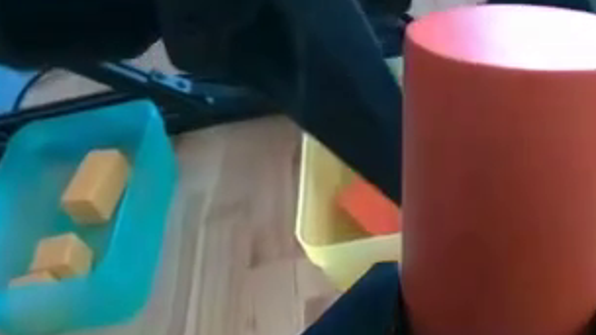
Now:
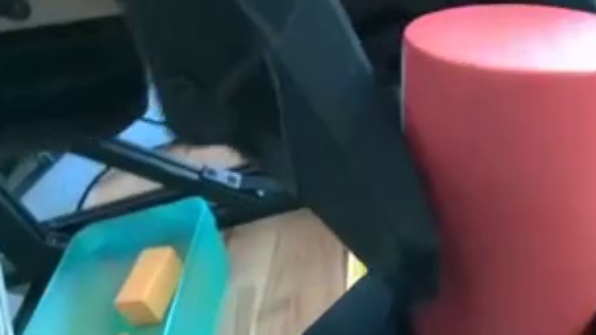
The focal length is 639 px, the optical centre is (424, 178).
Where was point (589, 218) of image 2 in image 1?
moved
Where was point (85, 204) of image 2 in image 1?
[23, 103]
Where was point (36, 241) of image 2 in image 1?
out of view
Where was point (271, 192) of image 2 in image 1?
[222, 99]
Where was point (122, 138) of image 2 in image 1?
hidden
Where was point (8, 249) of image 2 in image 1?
out of view
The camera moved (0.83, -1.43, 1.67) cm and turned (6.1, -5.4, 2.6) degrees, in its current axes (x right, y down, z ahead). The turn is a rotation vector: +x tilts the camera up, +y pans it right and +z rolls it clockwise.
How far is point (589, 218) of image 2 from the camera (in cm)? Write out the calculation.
Match in image 1: it moved, so can't triangulate
Depth ≈ 7.9 cm
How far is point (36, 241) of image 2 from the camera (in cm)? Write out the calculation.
Match in image 1: out of view, so can't triangulate
Depth ≈ 59.2 cm
